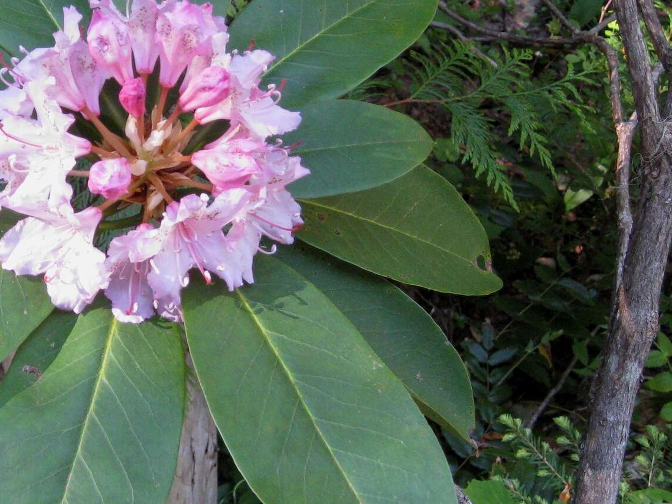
Point column 37, row 416 to the pink rhododendron flower cluster seen at column 142, row 161, how far, in inches? No need to be exact. Answer: 5
In the actual world, the rosette of leaves seen at column 97, row 373 is how far from the large oval green leaf seen at column 330, row 444, in inches? No need to be exact. Answer: 4
How far does the pink rhododendron flower cluster seen at column 142, row 161 lie from the point of view of this shot, in inches? No need to be exact. Answer: 18
What distance is the rosette of leaves seen at column 97, row 373 from the camera at, in inches? No need to be exact. Answer: 18
Let me know whether the large oval green leaf seen at column 330, row 444 is farther from the camera than 10 in. Reply YES or NO. Answer: YES
Please verify whether the lens is less than 10 in from point column 44, row 161. Reply YES or NO. Answer: NO
